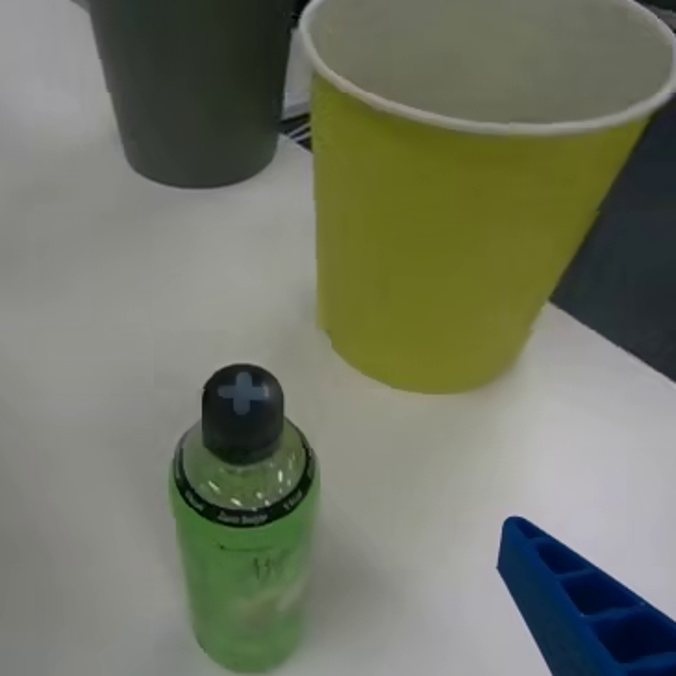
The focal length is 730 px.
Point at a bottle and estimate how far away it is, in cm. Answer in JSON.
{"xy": [245, 554], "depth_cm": 28.5}
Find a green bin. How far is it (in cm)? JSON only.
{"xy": [476, 178], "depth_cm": 36.3}
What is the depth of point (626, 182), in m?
1.911
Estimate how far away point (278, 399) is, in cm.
26.1
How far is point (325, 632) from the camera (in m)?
0.405
